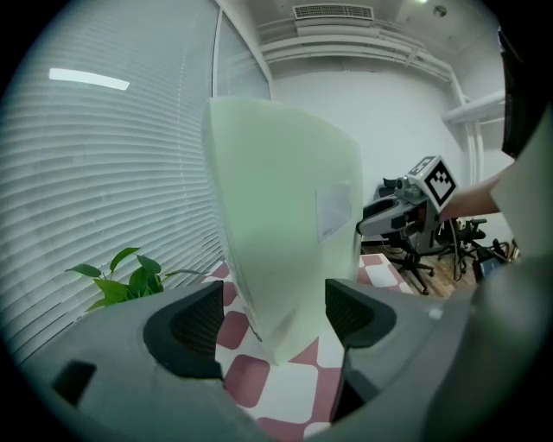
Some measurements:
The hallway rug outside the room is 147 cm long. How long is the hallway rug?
The hallway rug is 147 cm long.
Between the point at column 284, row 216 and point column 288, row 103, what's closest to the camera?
The point at column 284, row 216
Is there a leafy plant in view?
Yes, there is a green leafy plant on the left.
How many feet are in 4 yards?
12 feet
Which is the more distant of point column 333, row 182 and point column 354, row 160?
Point column 354, row 160
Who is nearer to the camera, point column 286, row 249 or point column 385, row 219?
Point column 286, row 249
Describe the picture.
A pale green object stands between dark gripper fingers above a checkered surface, with blinds and a plant on the left and a second gripper and office chairs on the right.
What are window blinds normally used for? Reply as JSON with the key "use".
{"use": "blocking or controlling light and giving privacy"}
